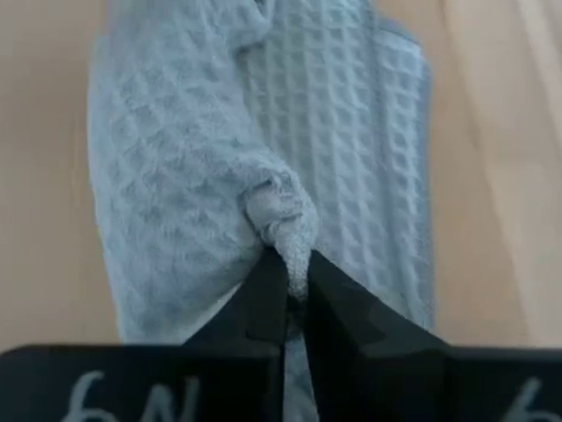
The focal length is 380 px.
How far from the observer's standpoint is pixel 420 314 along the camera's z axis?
4.85 inches

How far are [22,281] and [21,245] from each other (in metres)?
0.01

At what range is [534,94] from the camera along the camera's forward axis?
0.494 ft

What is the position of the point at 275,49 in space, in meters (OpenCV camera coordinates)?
(-0.002, -0.063, 0.149)

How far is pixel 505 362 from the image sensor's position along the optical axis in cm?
3.6

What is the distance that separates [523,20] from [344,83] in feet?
0.26

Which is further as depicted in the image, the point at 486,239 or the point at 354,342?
the point at 486,239

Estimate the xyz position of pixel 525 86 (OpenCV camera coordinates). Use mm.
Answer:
(93, -48, 151)

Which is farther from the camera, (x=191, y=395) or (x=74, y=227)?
(x=74, y=227)

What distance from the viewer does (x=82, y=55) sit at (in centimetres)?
13.1

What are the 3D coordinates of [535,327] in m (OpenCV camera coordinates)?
(0.079, 0.036, 0.124)

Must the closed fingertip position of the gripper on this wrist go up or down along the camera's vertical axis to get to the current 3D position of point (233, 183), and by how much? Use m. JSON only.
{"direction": "up", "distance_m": 0.027}

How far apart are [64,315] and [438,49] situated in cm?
16.1

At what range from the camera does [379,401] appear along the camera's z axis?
0.05m

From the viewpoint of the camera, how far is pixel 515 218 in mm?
135

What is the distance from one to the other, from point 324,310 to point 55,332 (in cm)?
7.9

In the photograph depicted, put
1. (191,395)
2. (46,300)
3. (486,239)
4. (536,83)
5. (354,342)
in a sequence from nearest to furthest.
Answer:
(191,395) < (354,342) < (46,300) < (486,239) < (536,83)

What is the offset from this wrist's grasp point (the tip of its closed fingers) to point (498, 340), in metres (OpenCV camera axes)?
(0.064, 0.021, 0.012)

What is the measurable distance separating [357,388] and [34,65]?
143 millimetres

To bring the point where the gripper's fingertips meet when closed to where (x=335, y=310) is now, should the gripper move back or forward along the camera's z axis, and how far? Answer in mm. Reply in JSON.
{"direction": "back", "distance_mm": 37}

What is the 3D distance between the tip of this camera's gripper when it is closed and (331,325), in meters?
0.04

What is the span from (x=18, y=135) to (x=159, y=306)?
0.07 m

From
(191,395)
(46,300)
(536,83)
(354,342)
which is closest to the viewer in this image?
(191,395)

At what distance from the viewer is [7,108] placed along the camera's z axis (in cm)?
12.1

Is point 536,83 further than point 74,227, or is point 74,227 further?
point 536,83

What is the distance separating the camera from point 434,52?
151 millimetres

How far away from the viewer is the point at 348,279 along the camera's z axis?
86 millimetres
